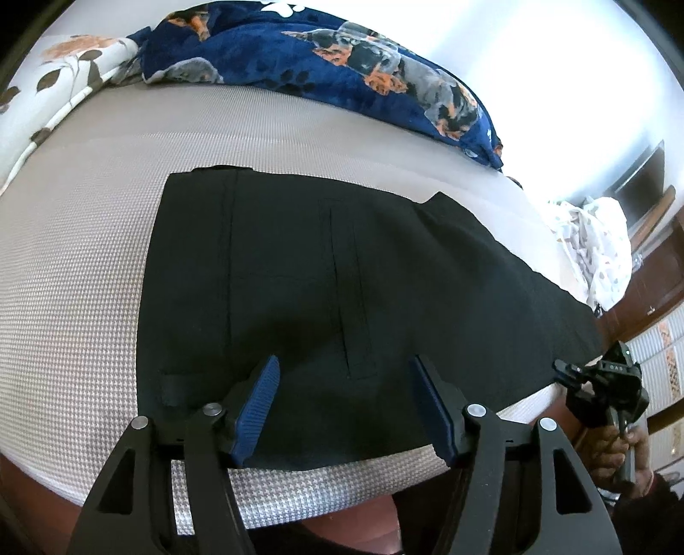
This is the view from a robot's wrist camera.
Prompt: Guess how far pixel column 171, row 261 is from the lens. (in inches) Answer in JSON.
Response: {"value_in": 5.3}

Prompt: How much greater is the camera distance to pixel column 175, row 100 than to pixel column 325, row 290? (in inches) Answer in JSON.
Response: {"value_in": 2.5}

Prompt: whats closer to the camera pixel column 438, row 261 or pixel column 488, row 156
Answer in JSON.
Response: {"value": "pixel column 438, row 261"}

Prompt: Depth of pixel column 444, row 263 from the viewer? (in inches) Answer in JSON.
Response: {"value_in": 8.9}

